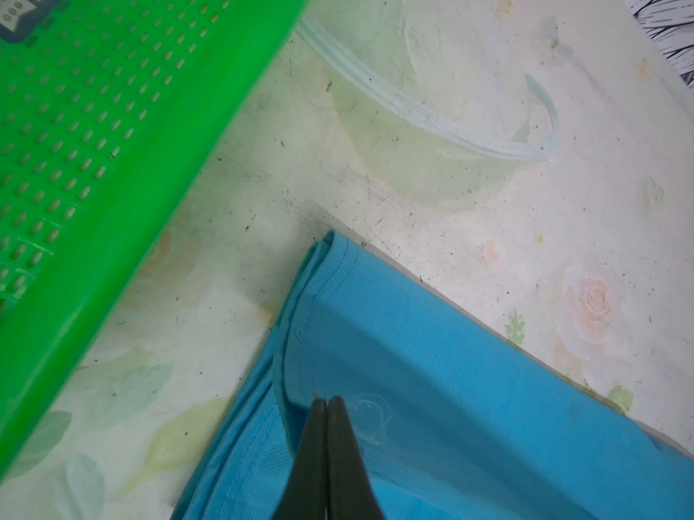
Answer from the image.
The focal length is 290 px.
Depth-wise, of the green basket near (57, 180) and pixel (484, 425), the nearer is the green basket near (57, 180).
Pixel (617, 274) sits 308 mm from the camera.
The distance from the camera to pixel (575, 79) is 303 mm.
Pixel (610, 97) appears at a camera distance of 326 mm.
The z-distance from the camera to pixel (489, 277) is 241 mm.
The green basket near (57, 180) and pixel (302, 179) sit about 124 mm from each other.
The straight-line distance between pixel (610, 97) and pixel (617, 274) is 176 mm.
